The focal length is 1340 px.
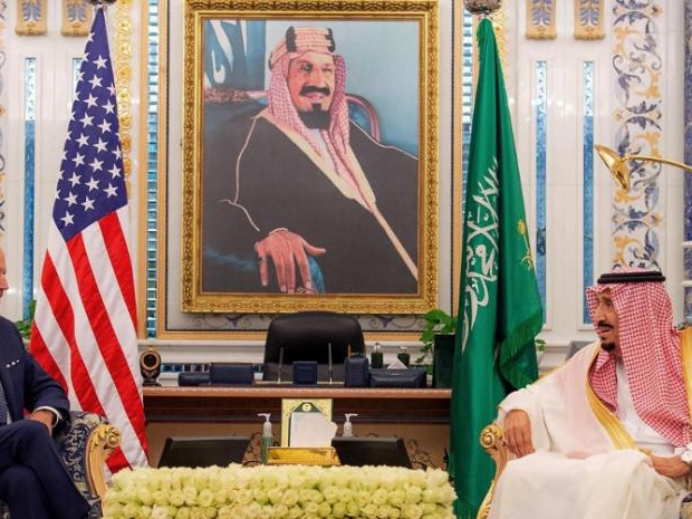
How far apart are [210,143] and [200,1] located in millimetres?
826

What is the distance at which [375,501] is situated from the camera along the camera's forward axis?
343 centimetres

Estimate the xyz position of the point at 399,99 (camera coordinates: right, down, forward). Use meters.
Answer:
(0.31, -0.93, 7.81)

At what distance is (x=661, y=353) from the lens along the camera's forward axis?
4849 mm

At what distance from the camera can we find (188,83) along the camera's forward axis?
25.4 ft

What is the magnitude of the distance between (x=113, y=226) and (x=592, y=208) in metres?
2.94

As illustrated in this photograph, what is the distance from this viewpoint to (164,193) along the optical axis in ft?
25.5

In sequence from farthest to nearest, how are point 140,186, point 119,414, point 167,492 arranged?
point 140,186 > point 119,414 > point 167,492

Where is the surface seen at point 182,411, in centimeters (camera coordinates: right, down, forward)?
(-76, 70, 620)

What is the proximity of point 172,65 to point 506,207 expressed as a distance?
98.0 inches

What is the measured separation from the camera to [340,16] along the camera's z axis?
7.81m

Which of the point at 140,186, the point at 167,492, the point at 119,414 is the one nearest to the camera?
the point at 167,492

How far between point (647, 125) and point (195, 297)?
110 inches

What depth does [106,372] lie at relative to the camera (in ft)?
19.7

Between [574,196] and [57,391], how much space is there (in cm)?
375

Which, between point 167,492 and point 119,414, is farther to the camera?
point 119,414

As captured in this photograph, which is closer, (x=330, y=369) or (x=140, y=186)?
(x=330, y=369)

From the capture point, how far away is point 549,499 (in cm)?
449

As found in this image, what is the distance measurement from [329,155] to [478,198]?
1.71 meters

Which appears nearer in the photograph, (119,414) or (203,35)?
(119,414)

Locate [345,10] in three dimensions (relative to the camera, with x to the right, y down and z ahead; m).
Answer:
(0.00, -1.45, 7.80)

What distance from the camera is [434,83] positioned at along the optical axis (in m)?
7.80

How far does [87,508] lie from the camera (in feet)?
15.1
